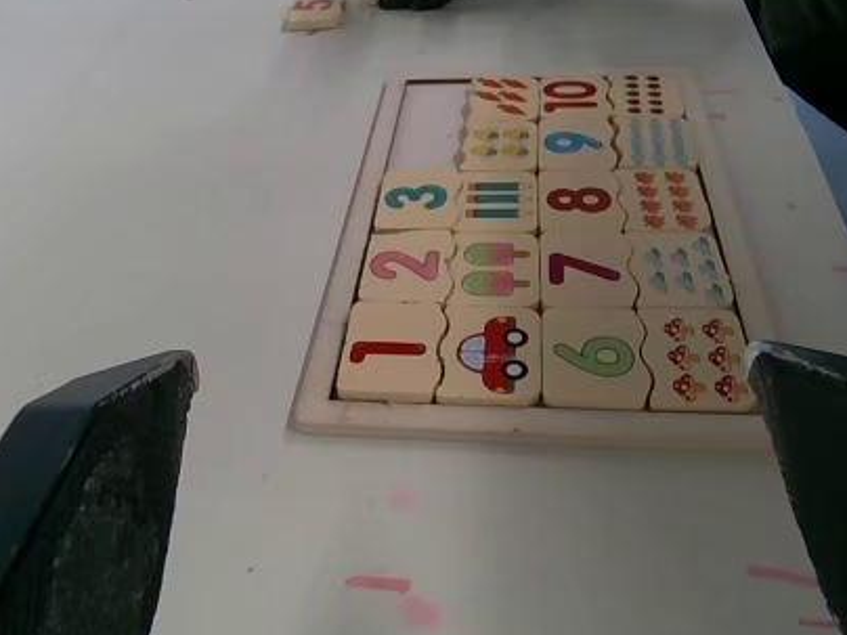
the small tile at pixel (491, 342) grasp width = 2.8 cm
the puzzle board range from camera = 25.5 cm
